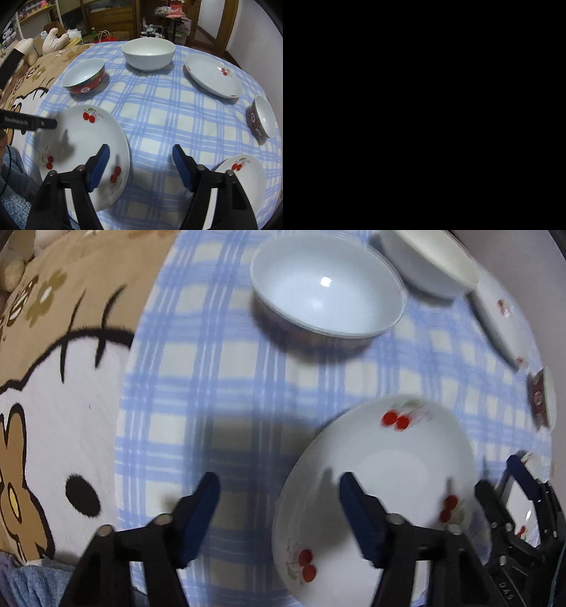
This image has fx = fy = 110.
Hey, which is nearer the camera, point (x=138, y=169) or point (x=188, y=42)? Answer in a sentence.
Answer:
Out of point (x=138, y=169) and point (x=188, y=42), closest to the camera is point (x=138, y=169).
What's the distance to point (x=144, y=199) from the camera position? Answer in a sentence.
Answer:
Seen from the camera, point (x=144, y=199) lies at a depth of 12.6 cm.
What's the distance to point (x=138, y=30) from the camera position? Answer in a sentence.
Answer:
Point (x=138, y=30) has a depth from the camera of 99.9 cm.
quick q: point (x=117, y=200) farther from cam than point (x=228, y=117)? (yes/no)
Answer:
no
